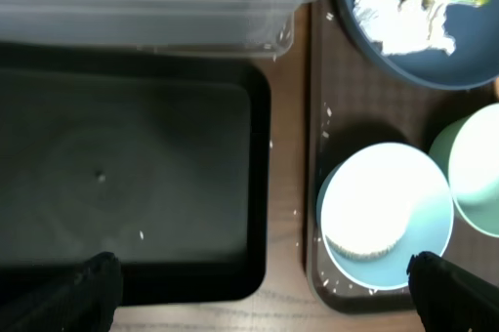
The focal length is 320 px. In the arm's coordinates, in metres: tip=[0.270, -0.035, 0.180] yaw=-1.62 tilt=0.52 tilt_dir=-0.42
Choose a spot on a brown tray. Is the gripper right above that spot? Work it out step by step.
Brown tray: at (386, 110)
Where the gripper would land: (219, 200)
Error right in the picture ~ 0.161 m
Error up in the picture ~ 0.087 m
Picture right, in the arm's axes = (cos(yaw), sin(yaw)) = (cos(-1.62), sin(-1.62)) = (-0.049, -0.999)
Picture up, in the arm's axes = (-sin(yaw), cos(yaw)) = (0.999, -0.049)
Move = error right * picture right + error up * picture up = 0.161 * (-0.049, -0.999) + 0.087 * (0.999, -0.049) = (0.079, -0.165) m
Goal = tip + move = (0.270, -0.035) + (0.079, -0.165) = (0.349, -0.200) m
Distance to move = sqrt(0.079**2 + (-0.165)**2) = 0.183 m
Lined up (within 0.02 m)? 0.183 >= 0.02, so no
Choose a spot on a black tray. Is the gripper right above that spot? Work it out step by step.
Black tray: at (108, 142)
Where the gripper would land: (219, 200)
Error right in the picture ~ -0.093 m
Error up in the picture ~ 0.051 m
Picture right, in the arm's axes = (cos(yaw), sin(yaw)) = (cos(-1.62), sin(-1.62)) = (-0.049, -0.999)
Picture up, in the arm's axes = (-sin(yaw), cos(yaw)) = (0.999, -0.049)
Move = error right * picture right + error up * picture up = -0.093 * (-0.049, -0.999) + 0.051 * (0.999, -0.049) = (0.056, 0.090) m
Goal = tip + move = (0.270, -0.035) + (0.056, 0.090) = (0.326, 0.055) m
Distance to move = sqrt(0.056**2 + 0.090**2) = 0.106 m
Lined up (within 0.02 m)? 0.106 >= 0.02, so no
